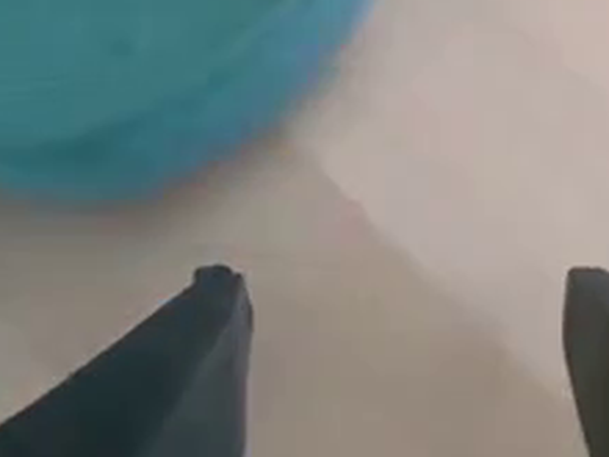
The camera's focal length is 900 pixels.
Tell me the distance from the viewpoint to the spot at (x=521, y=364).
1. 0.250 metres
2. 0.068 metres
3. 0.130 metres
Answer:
3
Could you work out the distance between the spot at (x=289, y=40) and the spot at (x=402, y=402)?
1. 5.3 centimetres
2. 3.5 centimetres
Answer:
1
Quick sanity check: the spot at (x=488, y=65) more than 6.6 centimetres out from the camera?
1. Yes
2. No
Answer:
1
